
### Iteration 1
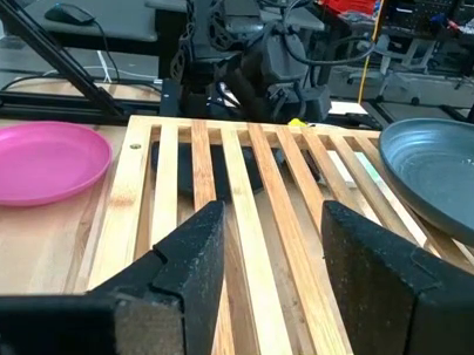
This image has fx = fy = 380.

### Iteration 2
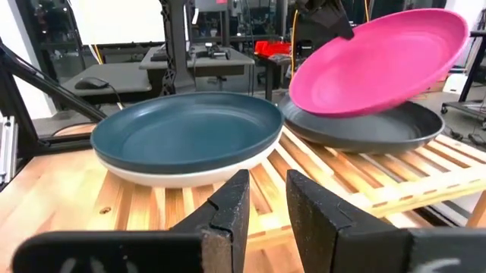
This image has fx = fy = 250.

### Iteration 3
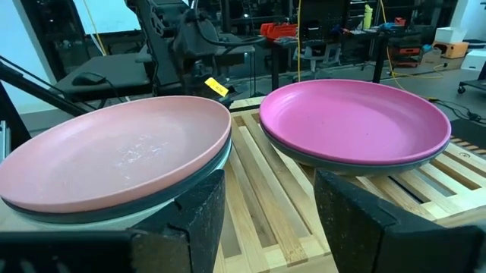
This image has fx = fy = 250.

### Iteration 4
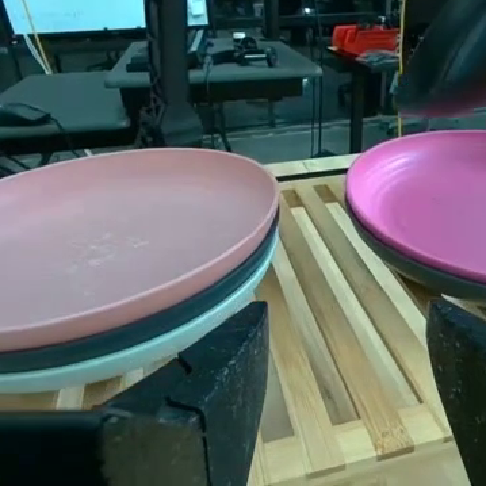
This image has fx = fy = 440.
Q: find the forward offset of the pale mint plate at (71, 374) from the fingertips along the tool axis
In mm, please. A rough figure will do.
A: about 38 mm
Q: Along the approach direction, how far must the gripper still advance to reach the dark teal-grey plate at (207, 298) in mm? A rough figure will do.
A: about 65 mm
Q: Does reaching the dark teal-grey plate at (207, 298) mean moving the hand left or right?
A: left
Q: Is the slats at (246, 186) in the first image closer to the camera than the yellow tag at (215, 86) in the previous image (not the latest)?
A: yes
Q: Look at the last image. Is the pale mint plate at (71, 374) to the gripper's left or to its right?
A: left
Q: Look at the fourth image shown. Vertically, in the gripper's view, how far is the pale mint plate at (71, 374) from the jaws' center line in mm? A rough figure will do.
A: down: 47 mm
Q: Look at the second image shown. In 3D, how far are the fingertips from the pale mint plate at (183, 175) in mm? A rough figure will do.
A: about 99 mm
